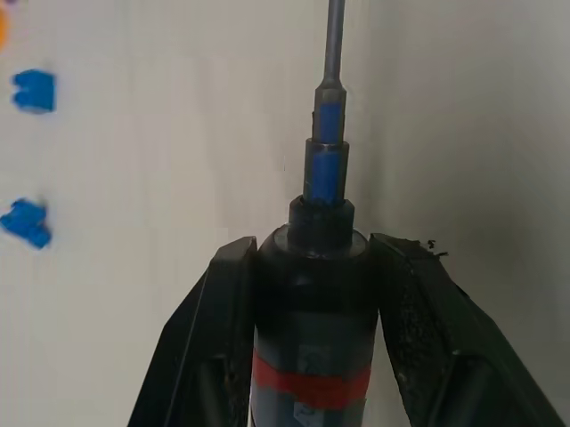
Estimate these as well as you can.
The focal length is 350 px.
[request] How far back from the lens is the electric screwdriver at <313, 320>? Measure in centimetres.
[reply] 7.9 cm
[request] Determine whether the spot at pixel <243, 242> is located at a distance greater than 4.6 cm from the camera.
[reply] yes
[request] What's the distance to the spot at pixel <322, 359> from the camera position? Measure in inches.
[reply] 3.2 in
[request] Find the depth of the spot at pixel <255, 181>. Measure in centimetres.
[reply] 15.4 cm
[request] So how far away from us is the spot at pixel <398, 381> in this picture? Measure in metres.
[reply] 0.077 m
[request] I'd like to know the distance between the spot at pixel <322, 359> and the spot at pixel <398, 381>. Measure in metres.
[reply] 0.017 m
